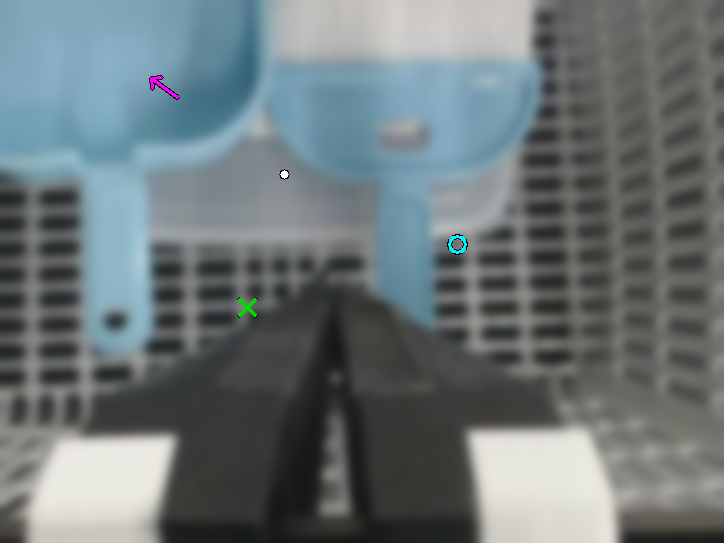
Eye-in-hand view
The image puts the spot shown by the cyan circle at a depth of 41.0 cm.
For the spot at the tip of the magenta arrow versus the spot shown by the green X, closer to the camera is the spot at the tip of the magenta arrow.
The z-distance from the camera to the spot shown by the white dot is 33.6 cm.
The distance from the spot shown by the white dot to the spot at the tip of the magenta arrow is 7.6 cm.
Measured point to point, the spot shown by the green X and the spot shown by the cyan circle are 12.4 cm apart.
